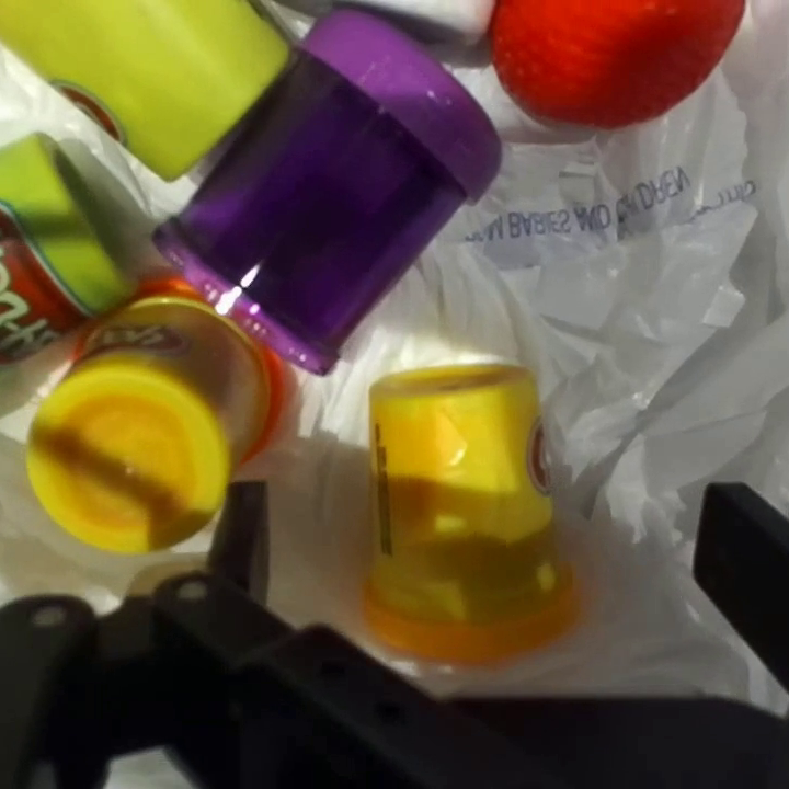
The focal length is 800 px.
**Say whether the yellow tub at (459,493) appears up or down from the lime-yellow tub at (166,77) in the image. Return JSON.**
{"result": "down"}

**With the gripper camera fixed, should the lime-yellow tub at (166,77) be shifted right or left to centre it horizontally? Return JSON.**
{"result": "right"}

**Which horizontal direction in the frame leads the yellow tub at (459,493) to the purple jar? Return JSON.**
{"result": "left"}

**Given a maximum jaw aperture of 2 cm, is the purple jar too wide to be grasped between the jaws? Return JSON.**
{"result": true}

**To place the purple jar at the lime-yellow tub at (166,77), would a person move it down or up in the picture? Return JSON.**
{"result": "up"}

